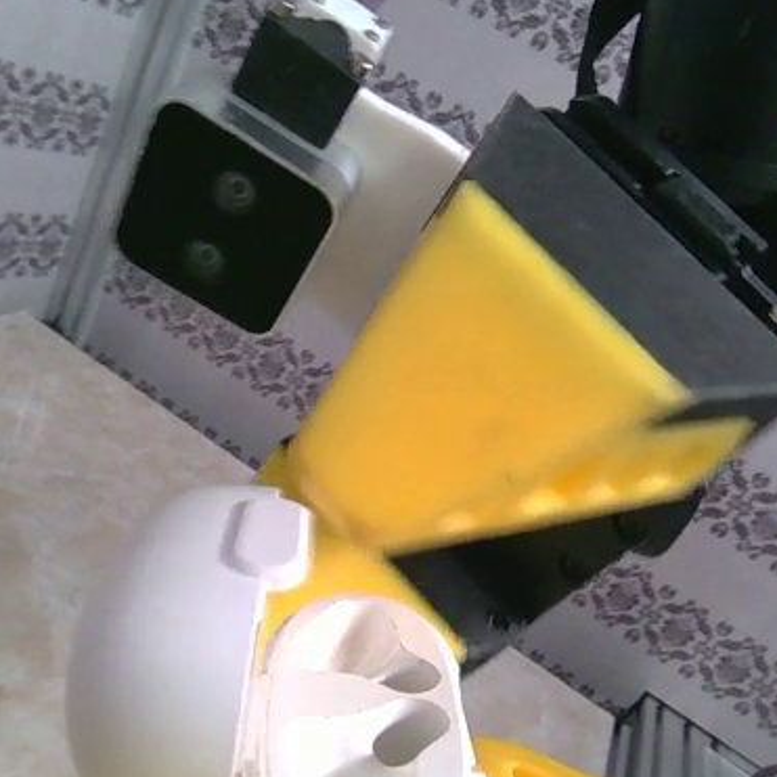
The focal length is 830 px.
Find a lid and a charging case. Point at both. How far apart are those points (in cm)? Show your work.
Lid: at (164, 644), depth ~ 6.4 cm
Charging case: at (340, 742), depth ~ 7.1 cm
Gap in the image plane ~ 1.7 cm
Depth gap = 7.1 - 6.4 = 0.7 cm
Straight-line distance = sqrt(gap in the image plane**2 + depth gap**2) = sqrt(1.7**2 + 0.7**2) = 1.8 cm
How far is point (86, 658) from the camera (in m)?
0.065
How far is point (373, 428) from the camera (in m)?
0.089
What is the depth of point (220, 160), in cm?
16.2
